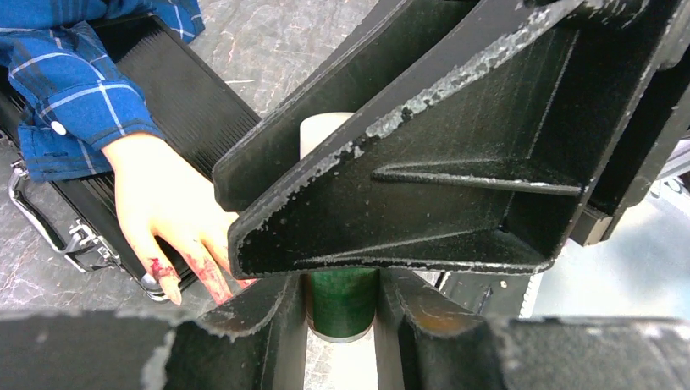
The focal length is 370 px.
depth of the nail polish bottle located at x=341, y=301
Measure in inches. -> About 4.4 in
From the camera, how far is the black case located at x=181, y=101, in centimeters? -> About 40.4 cm
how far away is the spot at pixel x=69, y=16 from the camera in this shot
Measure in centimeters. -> About 36.3 cm
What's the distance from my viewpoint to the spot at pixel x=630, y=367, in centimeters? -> About 3.1 cm
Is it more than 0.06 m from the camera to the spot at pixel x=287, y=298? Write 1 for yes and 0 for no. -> 1
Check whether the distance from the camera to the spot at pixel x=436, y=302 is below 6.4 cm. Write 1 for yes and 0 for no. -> 0
